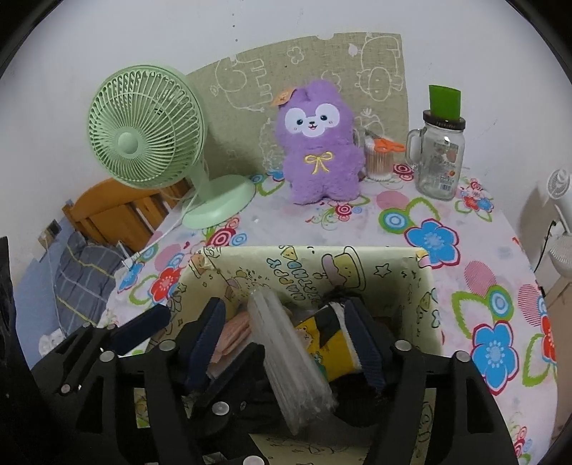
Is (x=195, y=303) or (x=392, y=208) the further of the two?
(x=392, y=208)

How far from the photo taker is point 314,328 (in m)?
0.14

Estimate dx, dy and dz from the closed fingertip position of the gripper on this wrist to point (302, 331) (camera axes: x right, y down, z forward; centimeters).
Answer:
(1.2, 2.2, 1.2)

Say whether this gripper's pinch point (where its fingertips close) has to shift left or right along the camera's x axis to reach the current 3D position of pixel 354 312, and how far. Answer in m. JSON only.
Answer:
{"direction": "right", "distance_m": 0.033}

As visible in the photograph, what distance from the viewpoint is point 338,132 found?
0.31 meters

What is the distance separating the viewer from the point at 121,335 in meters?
0.10

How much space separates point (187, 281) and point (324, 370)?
132 millimetres

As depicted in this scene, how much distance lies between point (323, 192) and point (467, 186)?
29.7 cm

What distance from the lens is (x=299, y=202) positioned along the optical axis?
37.0 centimetres

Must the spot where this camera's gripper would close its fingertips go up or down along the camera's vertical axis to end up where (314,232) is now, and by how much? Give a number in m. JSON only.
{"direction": "up", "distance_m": 0.055}

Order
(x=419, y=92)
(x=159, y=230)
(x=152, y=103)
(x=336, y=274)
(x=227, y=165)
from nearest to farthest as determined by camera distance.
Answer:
(x=336, y=274), (x=152, y=103), (x=419, y=92), (x=159, y=230), (x=227, y=165)

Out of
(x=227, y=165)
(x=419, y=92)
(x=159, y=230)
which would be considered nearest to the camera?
(x=419, y=92)

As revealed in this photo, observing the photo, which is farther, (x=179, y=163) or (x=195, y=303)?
(x=179, y=163)

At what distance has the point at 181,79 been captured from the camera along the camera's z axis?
0.20 metres

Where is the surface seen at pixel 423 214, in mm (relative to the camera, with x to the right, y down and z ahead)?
(215, -47, 289)

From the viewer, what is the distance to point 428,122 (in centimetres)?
23.8

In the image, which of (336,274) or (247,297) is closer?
(336,274)

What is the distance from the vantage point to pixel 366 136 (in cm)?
35.6

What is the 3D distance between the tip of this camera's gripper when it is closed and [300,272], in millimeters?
53

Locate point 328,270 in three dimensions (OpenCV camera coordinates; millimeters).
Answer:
(34, 20, 168)

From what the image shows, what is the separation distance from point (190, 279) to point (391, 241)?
24.7 centimetres

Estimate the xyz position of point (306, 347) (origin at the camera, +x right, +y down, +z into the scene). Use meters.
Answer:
(0.015, 0.066, 0.131)

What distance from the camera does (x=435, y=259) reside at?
0.23m

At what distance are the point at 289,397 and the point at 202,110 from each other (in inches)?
12.74

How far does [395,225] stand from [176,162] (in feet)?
1.10

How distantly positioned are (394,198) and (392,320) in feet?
0.75

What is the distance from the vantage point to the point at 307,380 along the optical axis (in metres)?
0.10
